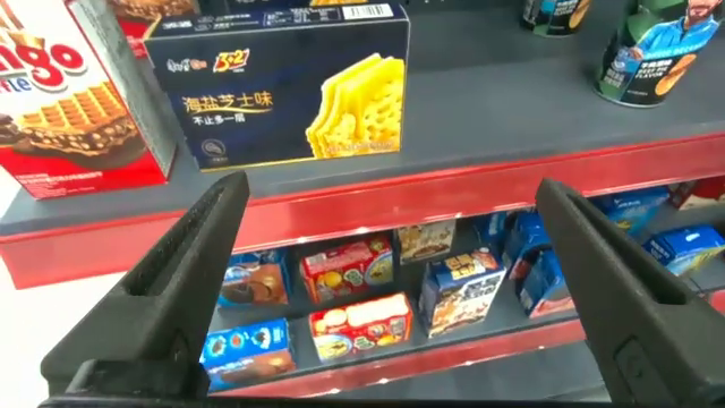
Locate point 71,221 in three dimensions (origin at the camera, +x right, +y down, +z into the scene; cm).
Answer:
(-20.7, 1.0, 26.1)

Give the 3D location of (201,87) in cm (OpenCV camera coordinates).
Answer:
(-10.2, -7.5, 23.3)

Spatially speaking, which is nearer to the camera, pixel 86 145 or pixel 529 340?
pixel 86 145

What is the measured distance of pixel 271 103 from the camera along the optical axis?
24.8 cm

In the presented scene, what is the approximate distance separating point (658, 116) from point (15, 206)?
0.532 meters

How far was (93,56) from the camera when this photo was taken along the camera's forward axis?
206 mm

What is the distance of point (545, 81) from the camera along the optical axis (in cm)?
37.6

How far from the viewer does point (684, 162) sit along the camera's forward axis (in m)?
0.337

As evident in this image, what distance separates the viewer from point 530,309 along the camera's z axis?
1.944 ft

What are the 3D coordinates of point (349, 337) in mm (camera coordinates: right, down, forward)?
(-22, 195, 559)

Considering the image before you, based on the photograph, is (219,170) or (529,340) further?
(529,340)

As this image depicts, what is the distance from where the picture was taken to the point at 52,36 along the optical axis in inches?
7.63

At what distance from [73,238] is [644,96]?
0.483 meters

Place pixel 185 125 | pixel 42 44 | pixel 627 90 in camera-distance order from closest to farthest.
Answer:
pixel 42 44, pixel 185 125, pixel 627 90

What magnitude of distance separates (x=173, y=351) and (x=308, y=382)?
1.906 ft

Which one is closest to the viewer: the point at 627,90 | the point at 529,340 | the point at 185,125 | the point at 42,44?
the point at 42,44

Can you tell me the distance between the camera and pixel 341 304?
25.77 inches

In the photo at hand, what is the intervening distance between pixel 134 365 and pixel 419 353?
1.851ft

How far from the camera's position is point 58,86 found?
0.214 meters

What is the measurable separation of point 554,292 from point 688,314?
54.5cm

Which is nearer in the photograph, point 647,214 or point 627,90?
point 627,90

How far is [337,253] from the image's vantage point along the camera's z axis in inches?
23.80

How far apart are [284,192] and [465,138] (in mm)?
154
